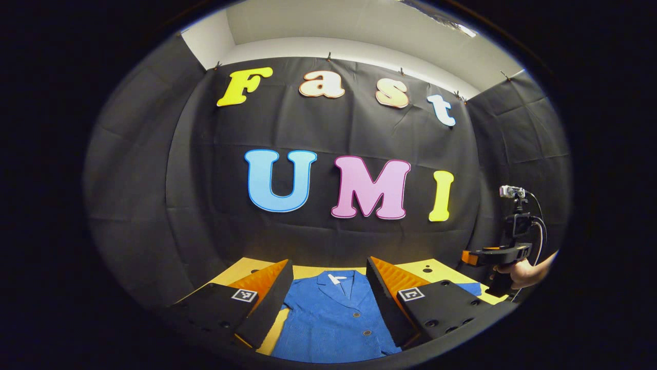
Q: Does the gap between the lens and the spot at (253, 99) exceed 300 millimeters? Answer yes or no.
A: Yes
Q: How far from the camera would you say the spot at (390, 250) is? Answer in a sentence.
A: The distance from the camera to the spot at (390, 250) comes out to 727 millimeters.
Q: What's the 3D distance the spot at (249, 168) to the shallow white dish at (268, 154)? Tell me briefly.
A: This photo doesn't show any shallow white dish.
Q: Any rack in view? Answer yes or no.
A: No
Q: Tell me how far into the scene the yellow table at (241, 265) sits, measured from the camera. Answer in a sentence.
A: The estimated depth of the yellow table at (241, 265) from the camera is 611 millimeters.
